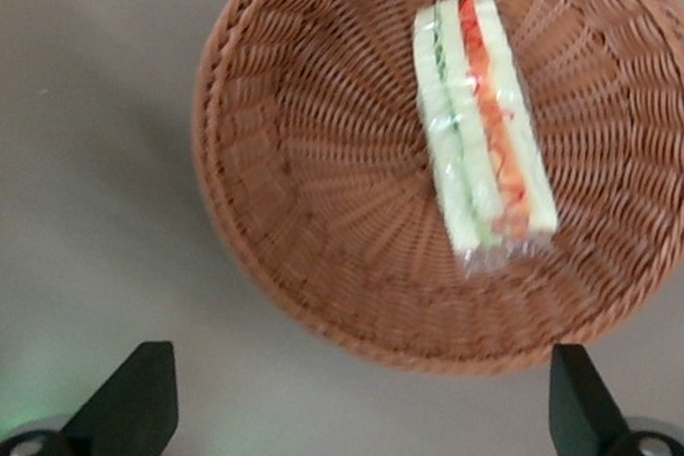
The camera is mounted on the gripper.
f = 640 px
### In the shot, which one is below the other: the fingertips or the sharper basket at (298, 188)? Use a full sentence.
In the shot, the fingertips are below the sharper basket at (298, 188).

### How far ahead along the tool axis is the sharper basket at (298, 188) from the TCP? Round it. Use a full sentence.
The axial distance from the jaws to the sharper basket at (298, 188) is 10 in.

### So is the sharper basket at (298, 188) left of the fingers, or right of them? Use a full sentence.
Relative to my fingers, the sharper basket at (298, 188) is on my left.

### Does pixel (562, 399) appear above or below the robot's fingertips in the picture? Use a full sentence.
Pixel (562, 399) appears below the robot's fingertips in the picture.

